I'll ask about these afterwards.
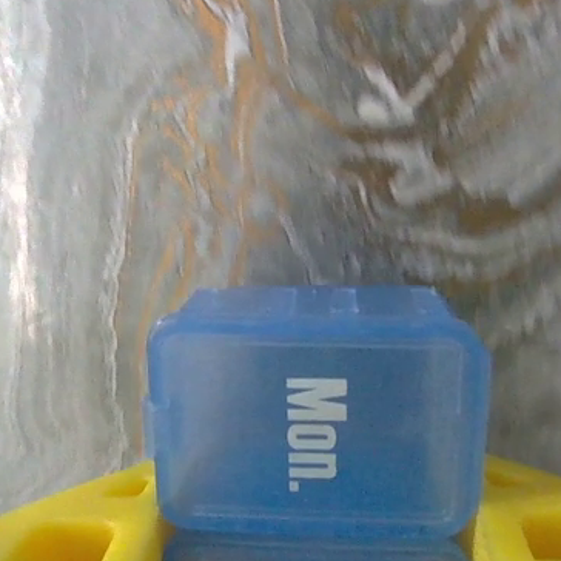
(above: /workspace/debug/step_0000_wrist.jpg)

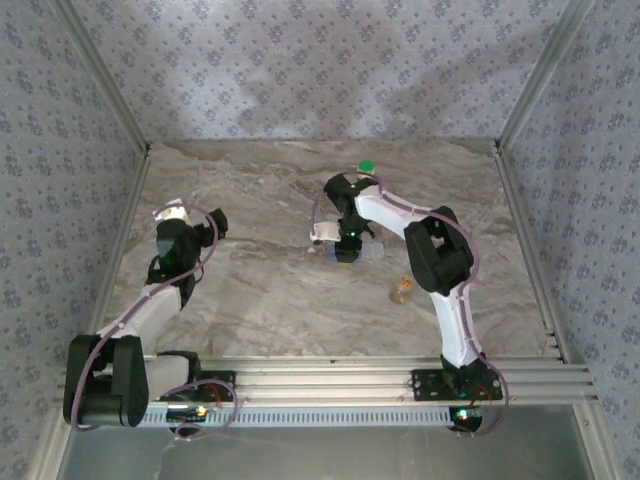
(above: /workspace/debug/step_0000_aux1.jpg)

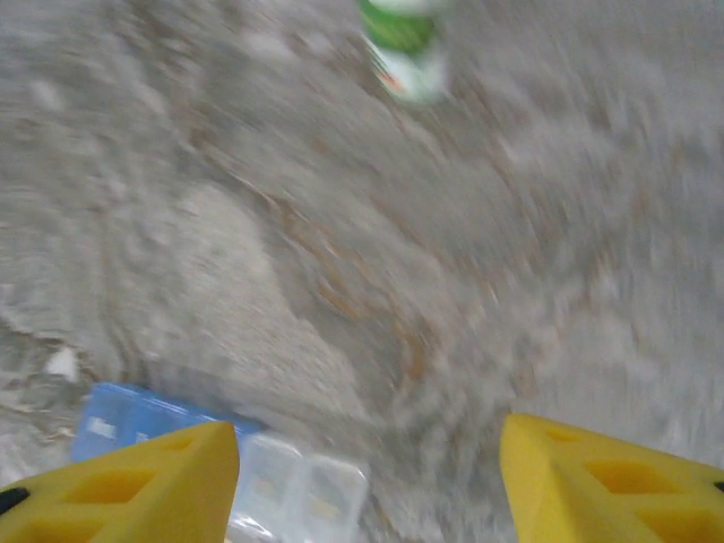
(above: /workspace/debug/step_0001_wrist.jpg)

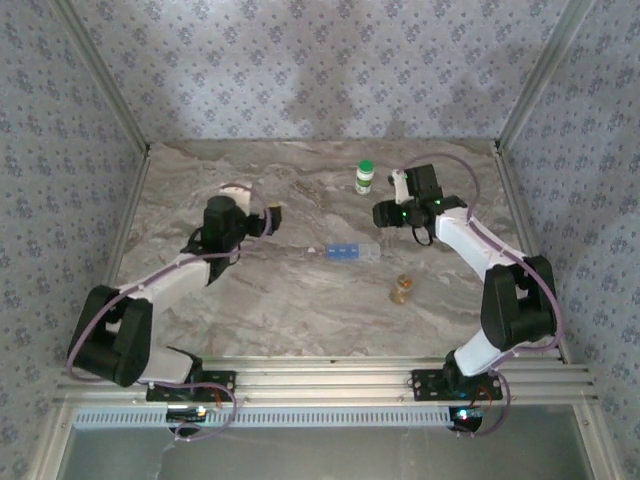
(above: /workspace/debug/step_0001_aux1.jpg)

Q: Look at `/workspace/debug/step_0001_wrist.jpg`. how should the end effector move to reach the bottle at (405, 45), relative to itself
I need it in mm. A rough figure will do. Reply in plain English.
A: Measured from the fingertips in the gripper frame, the bottle at (405, 45) lies 18 millimetres to the right, 79 millimetres up and 144 millimetres forward.
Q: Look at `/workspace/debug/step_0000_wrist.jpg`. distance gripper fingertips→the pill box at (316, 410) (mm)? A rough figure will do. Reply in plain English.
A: The straight-line distance between the gripper tips and the pill box at (316, 410) is 32 millimetres.
